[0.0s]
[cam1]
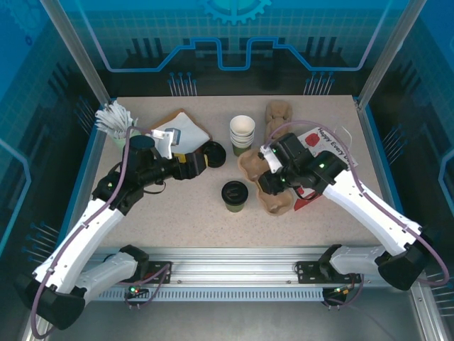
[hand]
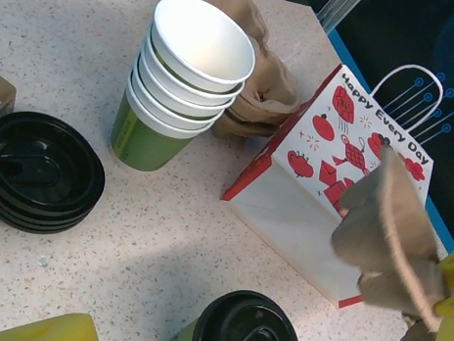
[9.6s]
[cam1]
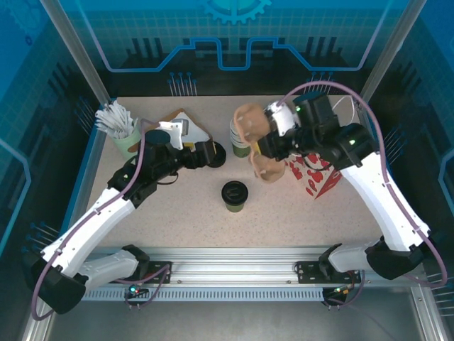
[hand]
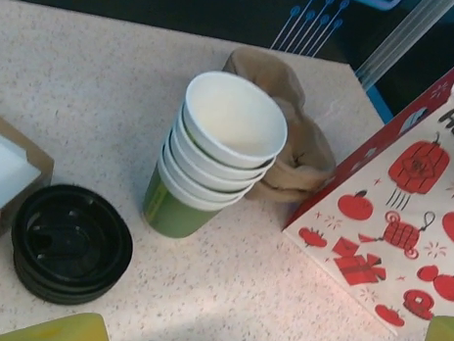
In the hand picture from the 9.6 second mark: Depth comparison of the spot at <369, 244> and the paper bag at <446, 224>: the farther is the spot at <369, 244>.
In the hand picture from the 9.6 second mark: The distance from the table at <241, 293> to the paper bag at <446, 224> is 22.9 centimeters.
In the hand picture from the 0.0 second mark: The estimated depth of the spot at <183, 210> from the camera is 43.3 centimeters.
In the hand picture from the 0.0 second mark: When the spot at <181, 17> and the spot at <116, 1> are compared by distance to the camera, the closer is the spot at <181, 17>.
